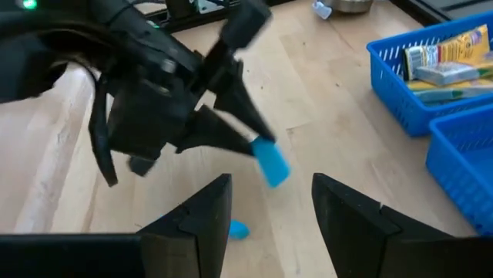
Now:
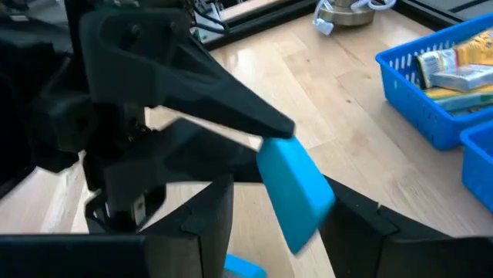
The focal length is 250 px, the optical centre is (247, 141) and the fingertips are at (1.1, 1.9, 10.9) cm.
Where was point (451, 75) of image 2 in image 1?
[431, 70]
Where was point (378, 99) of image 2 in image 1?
[365, 86]
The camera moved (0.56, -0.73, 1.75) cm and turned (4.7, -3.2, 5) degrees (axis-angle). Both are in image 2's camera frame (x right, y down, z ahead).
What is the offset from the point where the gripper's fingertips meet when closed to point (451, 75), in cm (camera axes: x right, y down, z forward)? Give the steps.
Match in image 1: (431, 70)
Lens distortion: small
Without the rotation = (431, 70) rotated by (-4.7, 3.2, -5) degrees = (443, 73)
Parallax in x = 443 - 451 = -8 px, too small to triangulate
Estimated depth: about 23.0 cm
Right of the camera: about 19.0 cm
Down from the camera: about -6.1 cm
From the fingertips = (right, down, depth) - fingertips = (19.0, -6.1, 23.0) - (1.1, 1.9, 10.9) = (17.9, -8.0, 12.1) cm
Between the fingers? no
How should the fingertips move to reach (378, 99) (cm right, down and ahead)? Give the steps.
Match in image 1: (365, 86)
Lens distortion: small
Without the rotation = (365, 86) rotated by (-4.7, 3.2, -5) degrees = (376, 95)
Parallax in y = 95 - 99 = -4 px, too small to triangulate
Estimated depth: about 29.6 cm
Right of the camera = (x - centre x) * depth / focal length = (378 - 247) * 29.6 / 250 = 15.5 cm
Down from the camera = (y - centre y) * depth / focal length = (99 - 141) * 29.6 / 250 = -5.0 cm
From the fingertips = (right, down, depth) - fingertips = (15.5, -5.0, 29.6) - (1.1, 1.9, 10.9) = (14.4, -6.9, 18.7) cm
Between the fingers? no
